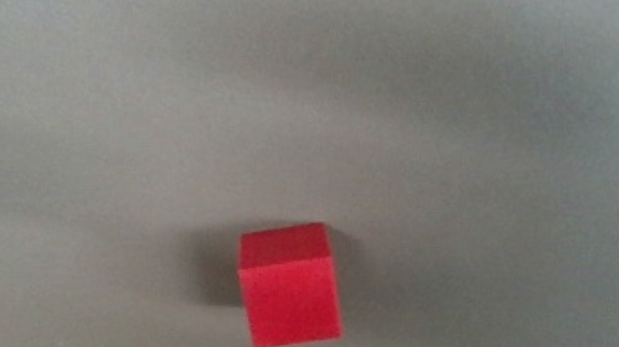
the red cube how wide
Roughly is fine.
3 cm

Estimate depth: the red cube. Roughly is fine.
24 cm

